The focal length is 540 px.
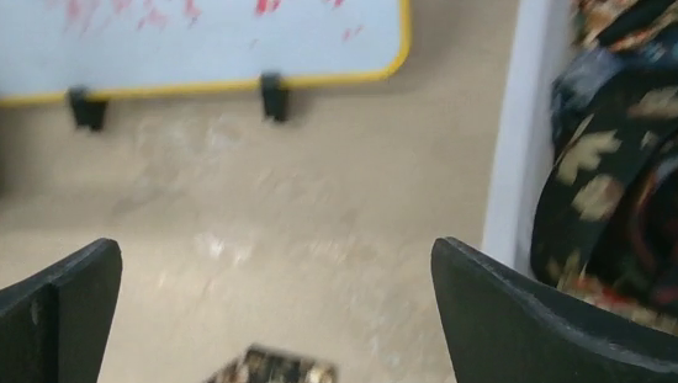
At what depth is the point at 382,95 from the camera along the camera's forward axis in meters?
0.37

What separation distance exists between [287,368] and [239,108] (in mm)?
184

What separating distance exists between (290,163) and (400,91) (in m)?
0.09

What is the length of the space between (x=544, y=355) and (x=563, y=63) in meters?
0.28

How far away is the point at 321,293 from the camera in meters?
0.35

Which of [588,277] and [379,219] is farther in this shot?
[379,219]

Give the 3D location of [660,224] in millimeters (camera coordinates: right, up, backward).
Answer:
(151, -16, -270)

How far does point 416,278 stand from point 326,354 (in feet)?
0.24

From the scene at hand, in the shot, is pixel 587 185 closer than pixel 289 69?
Yes

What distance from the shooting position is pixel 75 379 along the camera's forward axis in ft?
0.36

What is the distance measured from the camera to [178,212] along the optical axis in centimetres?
37.6

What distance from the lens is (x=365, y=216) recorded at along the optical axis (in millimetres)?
354

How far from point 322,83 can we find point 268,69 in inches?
1.45

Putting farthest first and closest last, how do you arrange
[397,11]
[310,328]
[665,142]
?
[310,328]
[397,11]
[665,142]

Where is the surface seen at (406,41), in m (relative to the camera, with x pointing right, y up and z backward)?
(0.039, 0.090, -0.326)

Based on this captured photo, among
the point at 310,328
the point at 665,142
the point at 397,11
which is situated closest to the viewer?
the point at 665,142

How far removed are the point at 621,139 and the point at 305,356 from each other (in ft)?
0.70

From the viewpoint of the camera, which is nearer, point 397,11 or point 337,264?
point 397,11

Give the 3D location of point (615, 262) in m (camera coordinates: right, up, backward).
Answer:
(0.131, -0.034, -0.269)

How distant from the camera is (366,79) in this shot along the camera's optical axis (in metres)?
0.35

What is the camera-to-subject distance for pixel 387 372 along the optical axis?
1.080 feet

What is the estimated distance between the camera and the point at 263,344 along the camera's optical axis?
344mm

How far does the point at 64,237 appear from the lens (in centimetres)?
38.5
